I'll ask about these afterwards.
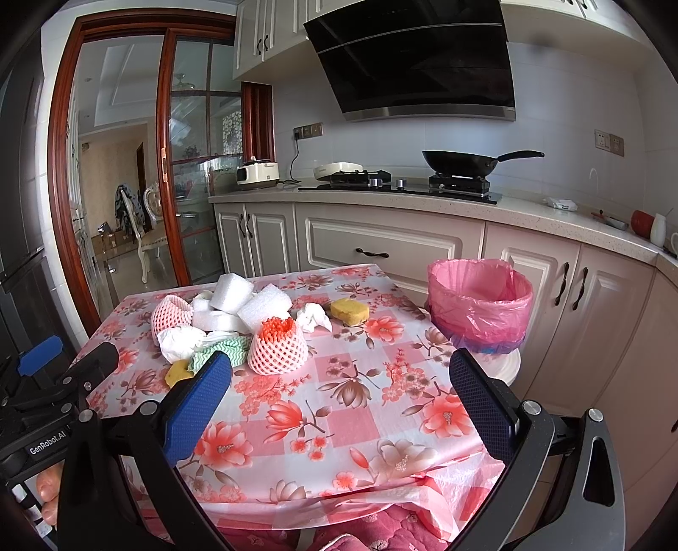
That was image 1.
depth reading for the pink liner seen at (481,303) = 0.40 meters
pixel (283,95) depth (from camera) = 1.53 meters
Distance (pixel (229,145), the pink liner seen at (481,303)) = 1.91 meters
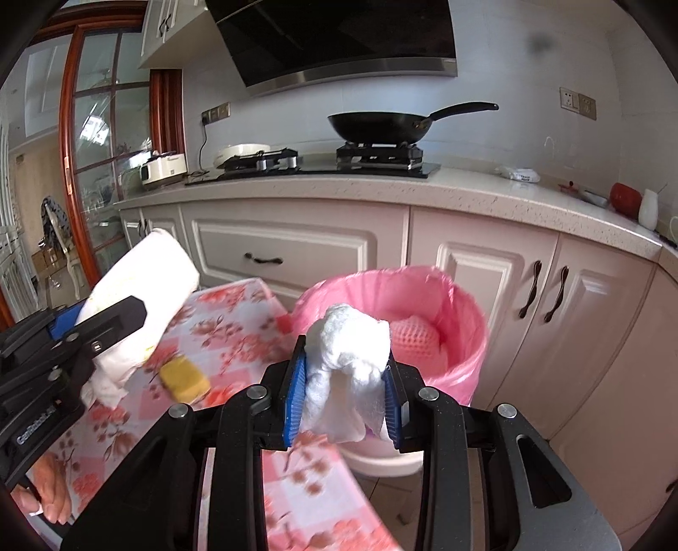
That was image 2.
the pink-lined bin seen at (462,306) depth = 0.34 meters
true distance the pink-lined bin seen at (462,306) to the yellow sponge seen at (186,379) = 0.38 meters
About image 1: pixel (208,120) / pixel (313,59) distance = 0.82 meters
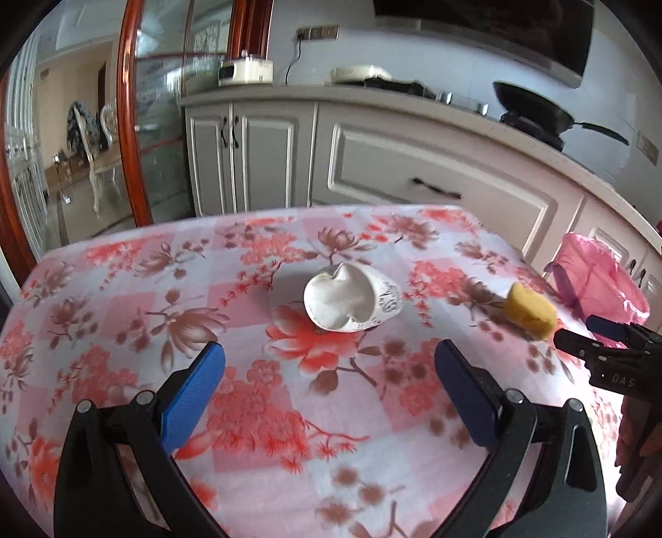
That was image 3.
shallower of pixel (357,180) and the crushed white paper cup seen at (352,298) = The crushed white paper cup seen at (352,298)
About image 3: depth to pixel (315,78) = 1.05 meters
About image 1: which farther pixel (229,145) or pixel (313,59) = Pixel (229,145)
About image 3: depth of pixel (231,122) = 0.78 meters
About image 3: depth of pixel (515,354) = 0.19 meters
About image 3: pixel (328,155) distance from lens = 0.68 meters
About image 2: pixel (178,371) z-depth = 0.27 meters
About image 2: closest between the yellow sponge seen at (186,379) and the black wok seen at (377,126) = The yellow sponge
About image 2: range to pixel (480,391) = 0.57 meters
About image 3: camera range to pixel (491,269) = 0.30 meters
